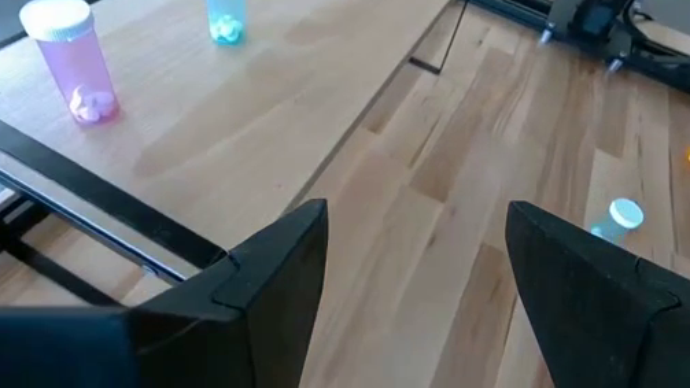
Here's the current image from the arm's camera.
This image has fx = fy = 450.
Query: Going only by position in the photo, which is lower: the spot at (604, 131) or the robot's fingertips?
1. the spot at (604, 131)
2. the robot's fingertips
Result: 2
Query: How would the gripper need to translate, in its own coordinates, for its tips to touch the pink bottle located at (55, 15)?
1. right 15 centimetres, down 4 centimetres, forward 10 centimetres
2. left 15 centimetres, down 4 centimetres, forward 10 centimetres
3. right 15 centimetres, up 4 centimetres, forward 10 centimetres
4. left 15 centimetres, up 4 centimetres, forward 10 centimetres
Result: 4
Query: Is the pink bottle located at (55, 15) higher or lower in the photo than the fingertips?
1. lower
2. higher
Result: 2
